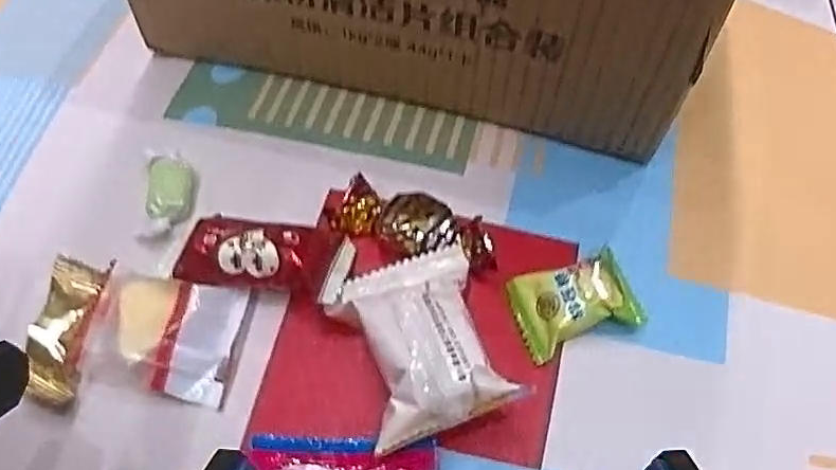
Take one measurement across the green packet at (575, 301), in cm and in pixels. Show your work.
True span: about 4.1 cm
Endpoints: (517, 325), (627, 281)
Span in pixels = sqrt((627 - 517)^2 + (325 - 281)^2) = 118 px
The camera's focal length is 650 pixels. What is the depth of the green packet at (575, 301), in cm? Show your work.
Depth = focal length * true span / span in pixels = 650 * 4.1 / 118 = 22.6 cm
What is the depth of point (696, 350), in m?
0.224
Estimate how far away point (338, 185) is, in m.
0.246
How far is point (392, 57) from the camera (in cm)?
23.7
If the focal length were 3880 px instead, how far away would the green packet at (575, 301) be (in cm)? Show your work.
Depth = focal length * true span / span in pixels = 3880 * 4.1 / 118 = 134.8 cm
